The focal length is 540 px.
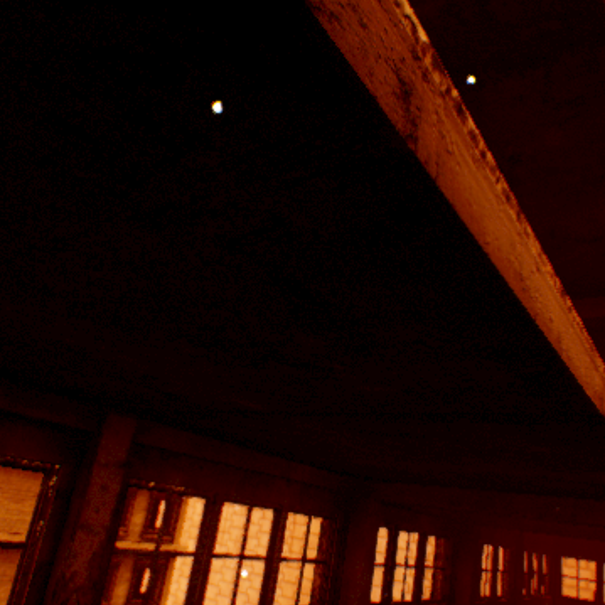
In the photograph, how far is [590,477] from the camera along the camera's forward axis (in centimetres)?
511

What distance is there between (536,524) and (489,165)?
12.1m

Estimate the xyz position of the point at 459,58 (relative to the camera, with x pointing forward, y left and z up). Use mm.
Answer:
(4692, -1325, 1989)

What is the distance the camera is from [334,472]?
8656 millimetres

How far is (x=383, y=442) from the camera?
5046 mm

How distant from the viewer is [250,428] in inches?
219

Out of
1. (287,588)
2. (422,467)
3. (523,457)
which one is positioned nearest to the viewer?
(523,457)

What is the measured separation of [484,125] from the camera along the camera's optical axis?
5.30 meters

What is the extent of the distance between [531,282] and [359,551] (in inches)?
307

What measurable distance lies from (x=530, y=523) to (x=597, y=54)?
10.4m

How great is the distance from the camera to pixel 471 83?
489 centimetres

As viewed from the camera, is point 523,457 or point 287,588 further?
point 287,588

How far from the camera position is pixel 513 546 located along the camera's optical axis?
15727 mm

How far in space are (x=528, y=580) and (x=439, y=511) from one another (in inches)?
330

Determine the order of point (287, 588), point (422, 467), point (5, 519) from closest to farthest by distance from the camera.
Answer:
point (422, 467) → point (5, 519) → point (287, 588)

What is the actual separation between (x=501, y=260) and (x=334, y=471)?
7274mm

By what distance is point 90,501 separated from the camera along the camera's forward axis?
532 cm

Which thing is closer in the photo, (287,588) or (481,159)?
(481,159)

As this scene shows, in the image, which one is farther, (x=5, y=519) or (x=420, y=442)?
(x=5, y=519)

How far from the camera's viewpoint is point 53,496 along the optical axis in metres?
5.28

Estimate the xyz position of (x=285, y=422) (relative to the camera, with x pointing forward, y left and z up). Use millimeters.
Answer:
(4843, 138, -1115)

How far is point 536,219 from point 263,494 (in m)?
5.14

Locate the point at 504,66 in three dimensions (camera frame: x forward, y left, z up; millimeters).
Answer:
(4674, -1707, 1928)
